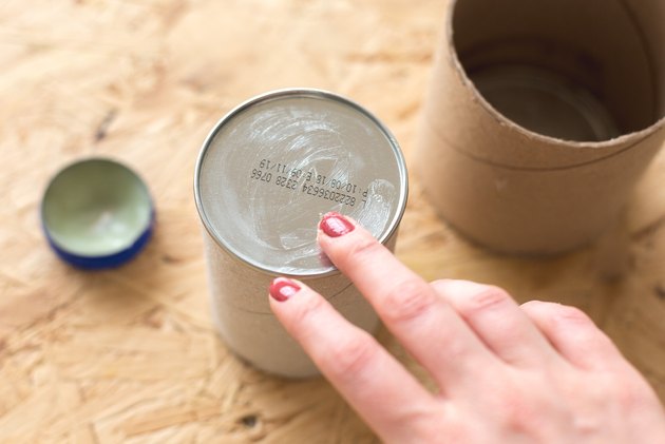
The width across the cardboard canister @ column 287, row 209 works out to seven centimetres.
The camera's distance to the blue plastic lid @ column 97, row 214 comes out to fifty centimetres.
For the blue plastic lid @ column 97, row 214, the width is five centimetres.
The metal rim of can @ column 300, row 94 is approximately seven centimetres in width.
